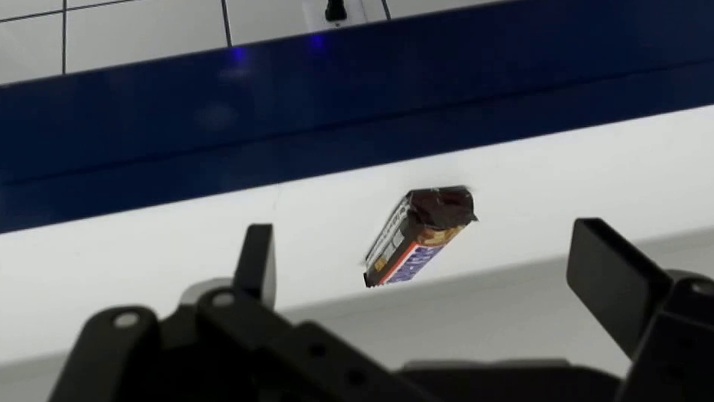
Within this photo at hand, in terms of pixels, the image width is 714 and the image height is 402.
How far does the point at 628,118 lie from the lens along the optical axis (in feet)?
0.80

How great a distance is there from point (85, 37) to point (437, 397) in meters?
0.71

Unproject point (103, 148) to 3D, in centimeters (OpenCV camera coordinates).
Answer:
(-10.7, -2.2, 22.6)

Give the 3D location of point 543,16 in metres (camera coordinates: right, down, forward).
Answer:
(0.087, -0.087, 0.263)

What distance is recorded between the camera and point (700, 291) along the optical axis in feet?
0.39

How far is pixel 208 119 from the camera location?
0.23 metres

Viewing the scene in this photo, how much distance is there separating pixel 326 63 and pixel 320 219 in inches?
2.96

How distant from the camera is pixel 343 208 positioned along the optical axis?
0.26 metres

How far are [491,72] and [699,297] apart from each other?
0.15 meters

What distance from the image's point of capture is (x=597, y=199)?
33.9 centimetres

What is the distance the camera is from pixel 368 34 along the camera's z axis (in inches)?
10.01

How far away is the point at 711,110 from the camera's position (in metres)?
0.25

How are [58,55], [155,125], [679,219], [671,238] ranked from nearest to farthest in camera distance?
[155,125] < [679,219] < [671,238] < [58,55]

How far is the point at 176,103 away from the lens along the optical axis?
0.774ft

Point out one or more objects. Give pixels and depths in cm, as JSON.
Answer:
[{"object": "packet", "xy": [417, 241], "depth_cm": 26.3}, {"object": "top cabinet", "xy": [58, 164], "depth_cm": 22.2}]

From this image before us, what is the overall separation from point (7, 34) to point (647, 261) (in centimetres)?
76.7

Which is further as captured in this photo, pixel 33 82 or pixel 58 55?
pixel 58 55

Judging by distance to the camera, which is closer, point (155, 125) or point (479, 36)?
point (155, 125)
